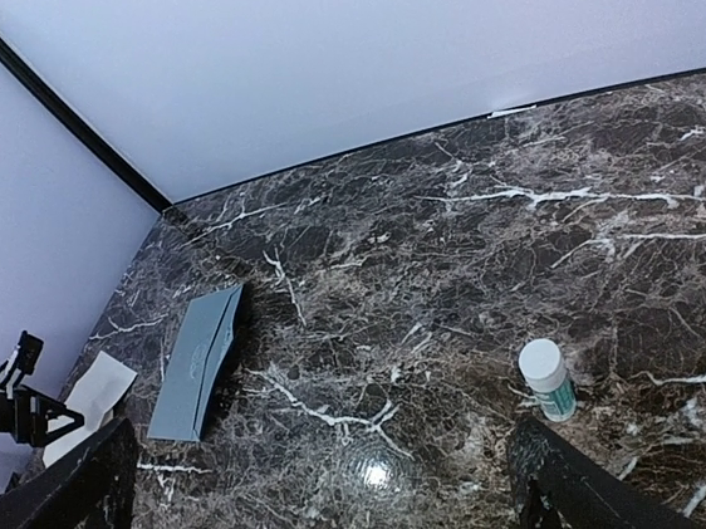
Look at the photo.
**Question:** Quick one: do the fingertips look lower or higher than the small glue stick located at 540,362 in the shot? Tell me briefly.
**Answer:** In the shot, the fingertips appear lower than the small glue stick located at 540,362.

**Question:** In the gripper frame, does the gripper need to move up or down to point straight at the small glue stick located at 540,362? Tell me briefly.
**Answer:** You'd move down.

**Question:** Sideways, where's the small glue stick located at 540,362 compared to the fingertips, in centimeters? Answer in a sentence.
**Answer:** The off-center distance of the small glue stick located at 540,362 from the gripper centerline is 11 centimeters right.

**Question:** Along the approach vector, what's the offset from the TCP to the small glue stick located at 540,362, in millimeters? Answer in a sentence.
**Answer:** Along the gripper's pointing direction, the small glue stick located at 540,362 lies ahead of the fingertips by 87 millimeters.

